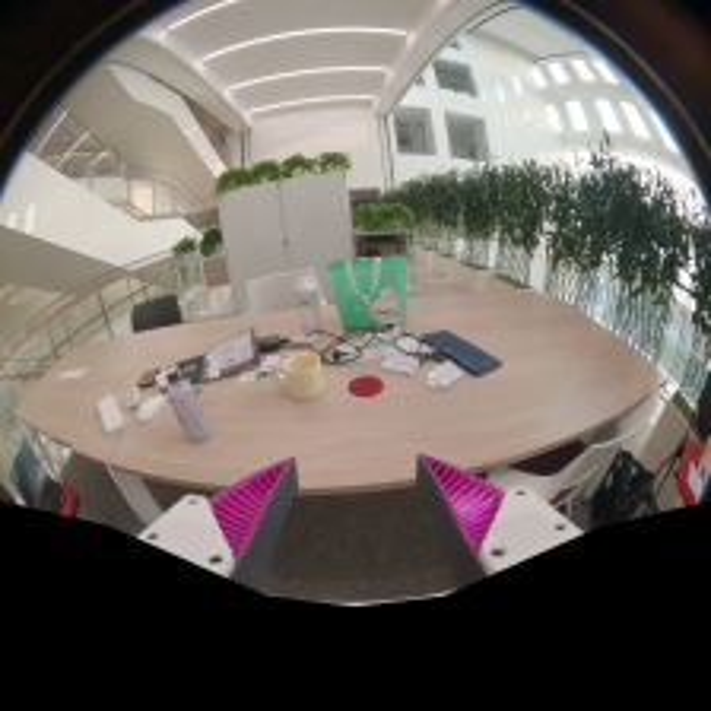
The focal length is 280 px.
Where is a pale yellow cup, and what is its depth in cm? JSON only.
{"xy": [303, 376], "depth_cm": 63.7}
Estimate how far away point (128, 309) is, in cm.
362.5
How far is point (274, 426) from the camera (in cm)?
58.7
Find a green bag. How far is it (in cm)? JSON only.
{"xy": [369, 293], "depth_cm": 96.1}
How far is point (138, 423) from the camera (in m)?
0.585
